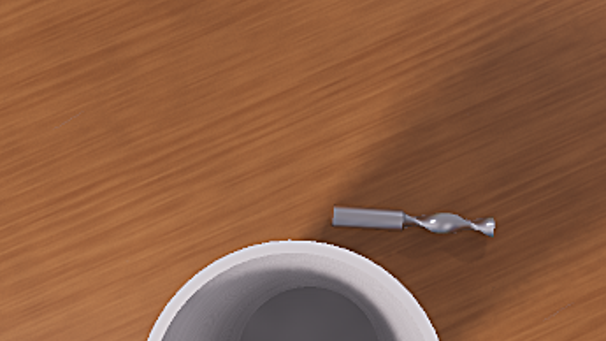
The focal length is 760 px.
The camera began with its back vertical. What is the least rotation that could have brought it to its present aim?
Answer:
80°.
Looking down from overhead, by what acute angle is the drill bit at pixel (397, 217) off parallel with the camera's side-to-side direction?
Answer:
4°.
